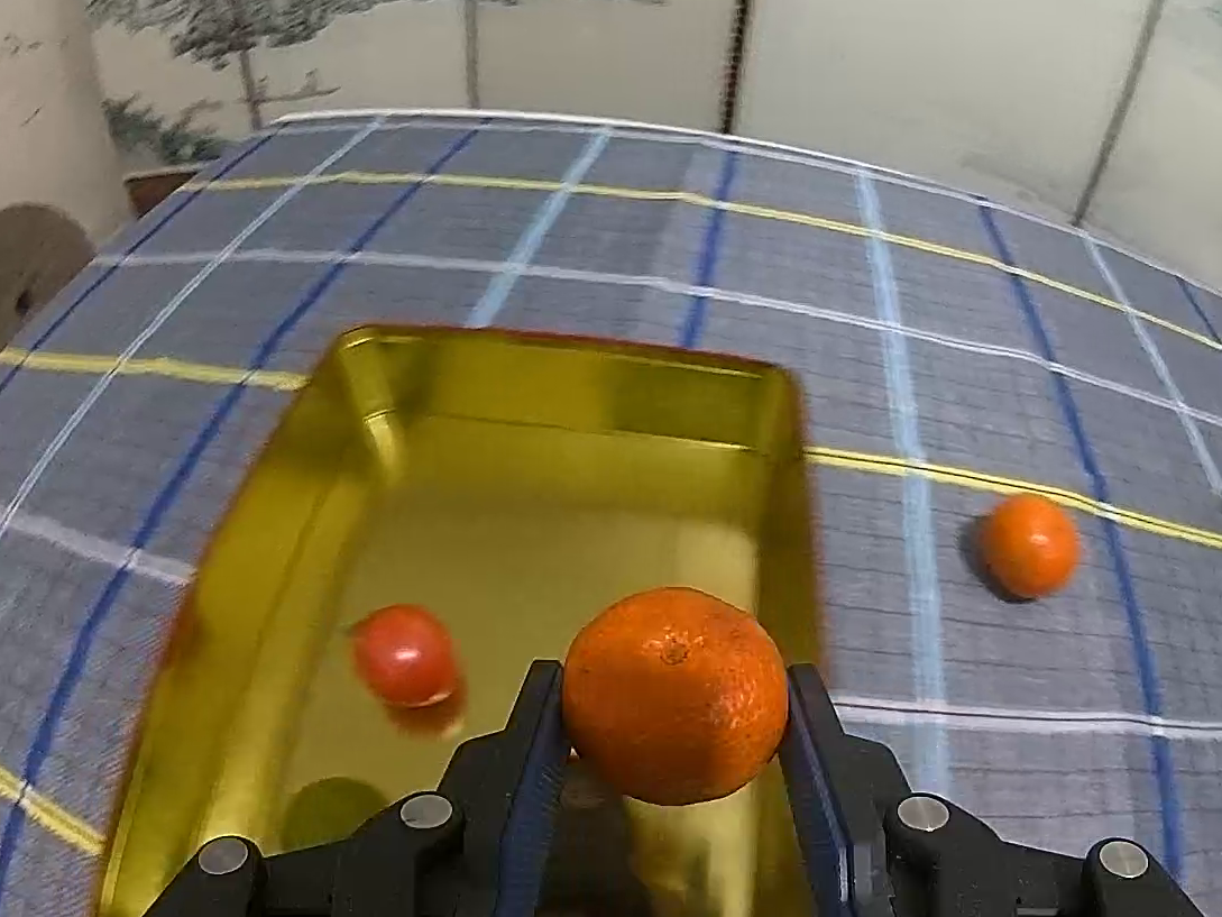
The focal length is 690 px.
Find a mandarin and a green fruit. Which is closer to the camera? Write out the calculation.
Mandarin: at (673, 696), depth ~ 10.2 cm
Green fruit: at (327, 812), depth ~ 17.4 cm
Compare the depths: 10.2 < 17.4
Answer: mandarin
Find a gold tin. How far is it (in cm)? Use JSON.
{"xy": [488, 459], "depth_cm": 26.5}
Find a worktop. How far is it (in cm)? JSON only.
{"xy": [1004, 301], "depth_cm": 39.0}
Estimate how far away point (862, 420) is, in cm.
30.2
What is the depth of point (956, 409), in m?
0.315
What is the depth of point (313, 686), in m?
0.199
